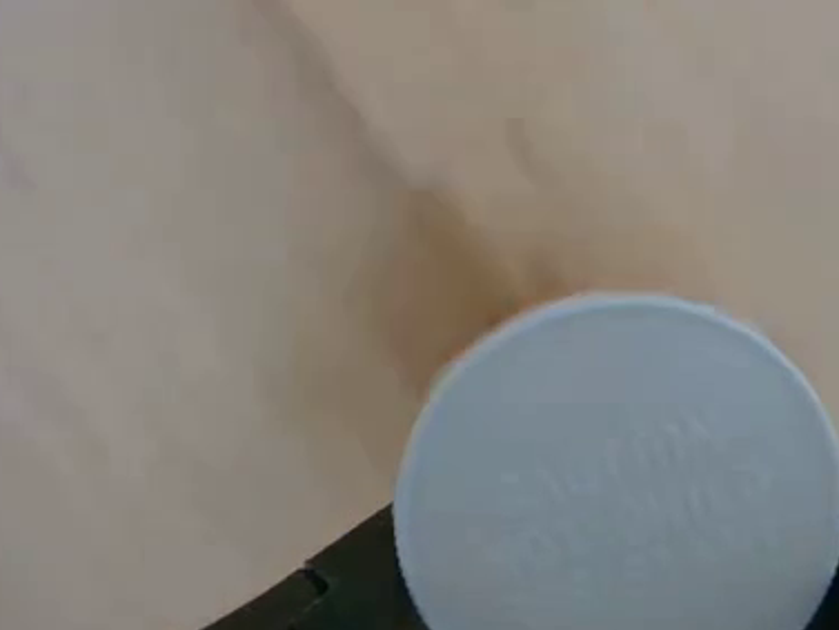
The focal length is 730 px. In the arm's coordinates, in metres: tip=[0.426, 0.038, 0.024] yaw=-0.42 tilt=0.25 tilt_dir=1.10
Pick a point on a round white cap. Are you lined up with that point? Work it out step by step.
Round white cap: pixel (619, 504)
Spot straight below the gripper: (600, 502)
Gap right in the image ~ -0.003 m
Gap up in the image ~ 0.011 m
Image right, in the arm's axes = (cos(yaw), sin(yaw)) = (cos(-0.42), sin(-0.42)) = (0.913, -0.408)
Image up, in the arm's axes = (-sin(yaw), cos(yaw)) = (0.408, 0.913)
Move = gap right * image right + gap up * image up = -0.003 * (0.913, -0.408) + 0.011 * (0.408, 0.913) = (0.002, 0.011) m
New position = tip + move = (0.426, 0.038) + (0.002, 0.011) = (0.428, 0.049) m
Length of the move = sqrt(0.002**2 + 0.011**2) = 0.011 m
Lined up (within 0.02 m)? 0.011 < 0.02, so yes
